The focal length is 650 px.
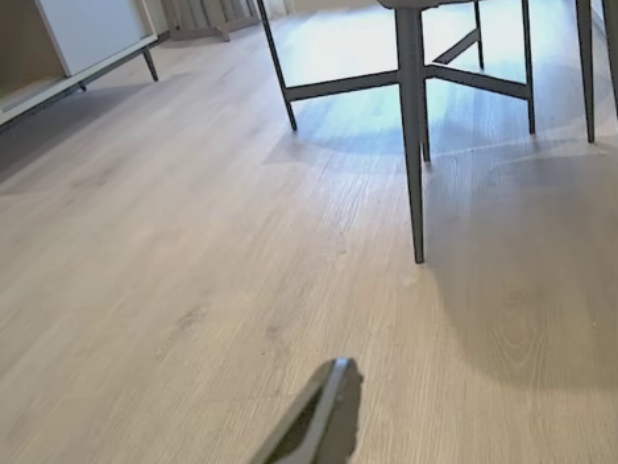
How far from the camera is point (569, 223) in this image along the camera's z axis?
109.0cm

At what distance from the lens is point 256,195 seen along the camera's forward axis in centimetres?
156.1

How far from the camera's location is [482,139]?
1.55 metres

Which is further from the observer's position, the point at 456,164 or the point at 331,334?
the point at 456,164

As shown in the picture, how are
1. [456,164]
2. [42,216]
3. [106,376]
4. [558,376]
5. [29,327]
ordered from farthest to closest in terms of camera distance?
[42,216]
[456,164]
[29,327]
[106,376]
[558,376]

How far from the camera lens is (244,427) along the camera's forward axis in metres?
0.86

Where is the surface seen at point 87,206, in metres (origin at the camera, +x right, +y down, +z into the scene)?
(-0.515, -0.059, 1.752)

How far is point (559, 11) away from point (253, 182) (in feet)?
4.58

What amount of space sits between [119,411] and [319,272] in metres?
0.38

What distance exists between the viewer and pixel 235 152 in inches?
73.75

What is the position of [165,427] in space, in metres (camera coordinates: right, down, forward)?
(-0.183, 0.259, 0.914)

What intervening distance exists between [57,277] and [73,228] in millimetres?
239

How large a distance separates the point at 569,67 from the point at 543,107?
1.026ft

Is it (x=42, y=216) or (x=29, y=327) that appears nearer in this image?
(x=29, y=327)

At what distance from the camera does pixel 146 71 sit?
10.242ft

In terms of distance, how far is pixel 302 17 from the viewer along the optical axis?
11.436 feet

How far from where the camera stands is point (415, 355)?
0.89m

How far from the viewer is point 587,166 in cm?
127.4

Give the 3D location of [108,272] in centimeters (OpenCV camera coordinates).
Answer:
(-37.5, 8.0, 139.1)

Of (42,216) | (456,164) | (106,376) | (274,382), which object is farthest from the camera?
(42,216)

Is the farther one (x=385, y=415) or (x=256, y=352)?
(x=256, y=352)

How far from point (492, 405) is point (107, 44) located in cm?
211.6

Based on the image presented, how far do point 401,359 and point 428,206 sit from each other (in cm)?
47.3
